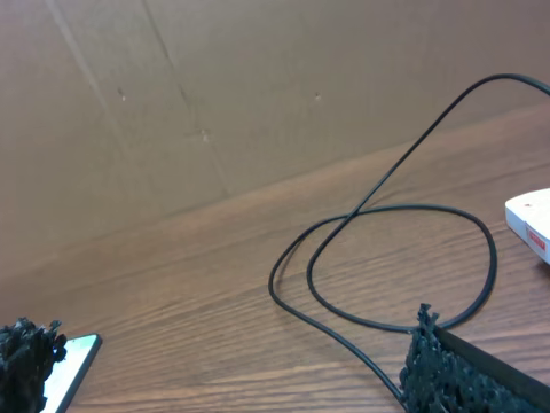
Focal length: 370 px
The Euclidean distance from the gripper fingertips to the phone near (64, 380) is 0.37 metres.
